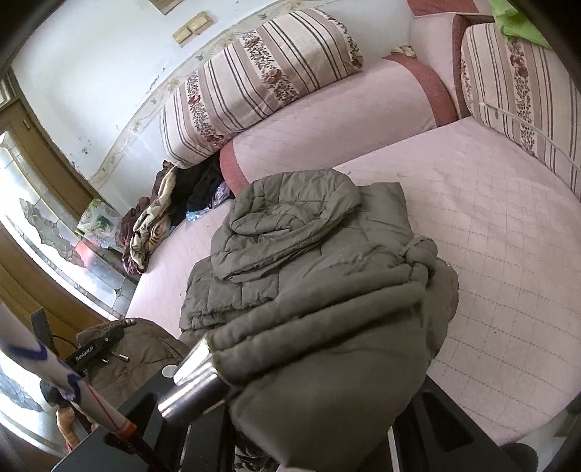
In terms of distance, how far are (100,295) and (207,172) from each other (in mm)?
900

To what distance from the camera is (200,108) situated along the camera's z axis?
0.606 m

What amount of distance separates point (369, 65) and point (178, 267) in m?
0.926

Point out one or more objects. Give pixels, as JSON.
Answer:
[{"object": "pink quilted sofa seat", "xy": [490, 254]}]

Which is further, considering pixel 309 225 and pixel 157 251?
pixel 157 251

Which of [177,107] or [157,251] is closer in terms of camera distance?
[177,107]

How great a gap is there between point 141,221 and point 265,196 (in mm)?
733

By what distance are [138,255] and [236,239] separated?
69.3cm

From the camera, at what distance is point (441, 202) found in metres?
0.330

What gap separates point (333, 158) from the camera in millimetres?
612

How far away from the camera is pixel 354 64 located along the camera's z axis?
18.28 inches

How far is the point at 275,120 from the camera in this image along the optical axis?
61.0 cm

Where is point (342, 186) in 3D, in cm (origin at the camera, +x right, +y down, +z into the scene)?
(9.5, -10.8, 36.2)

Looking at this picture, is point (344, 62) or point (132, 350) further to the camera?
point (344, 62)

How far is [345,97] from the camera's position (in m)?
0.514

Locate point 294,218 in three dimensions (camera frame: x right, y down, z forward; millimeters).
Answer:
(12, -52, 367)

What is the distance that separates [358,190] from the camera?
0.356 m

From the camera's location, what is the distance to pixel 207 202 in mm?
819
